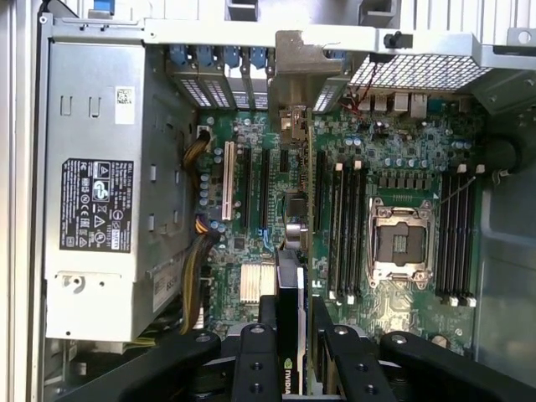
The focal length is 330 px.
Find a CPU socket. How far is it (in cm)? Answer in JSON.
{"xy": [400, 230], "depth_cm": 37.2}
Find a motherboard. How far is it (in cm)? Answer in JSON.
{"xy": [382, 163], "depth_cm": 37.1}
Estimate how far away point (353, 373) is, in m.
0.085
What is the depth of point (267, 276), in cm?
37.1
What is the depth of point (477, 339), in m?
0.371
